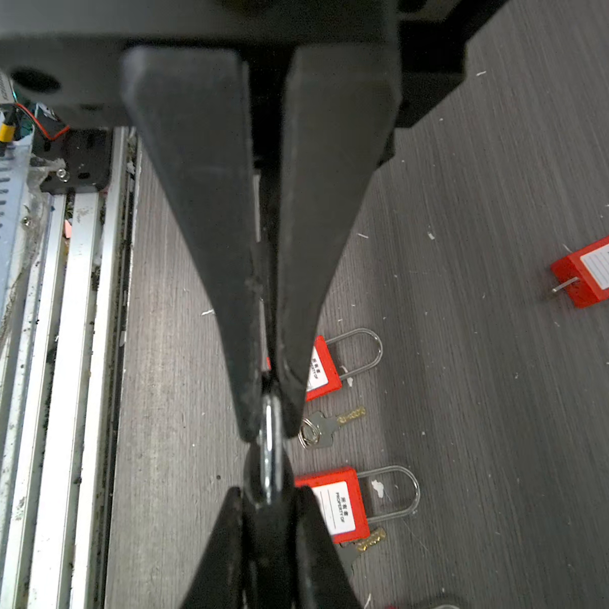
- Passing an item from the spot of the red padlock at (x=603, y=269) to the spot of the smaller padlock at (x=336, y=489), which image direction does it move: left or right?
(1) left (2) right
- 1
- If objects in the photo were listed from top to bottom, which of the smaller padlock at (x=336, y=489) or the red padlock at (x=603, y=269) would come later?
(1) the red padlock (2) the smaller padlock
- 2
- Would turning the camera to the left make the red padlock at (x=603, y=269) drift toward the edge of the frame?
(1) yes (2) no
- 1
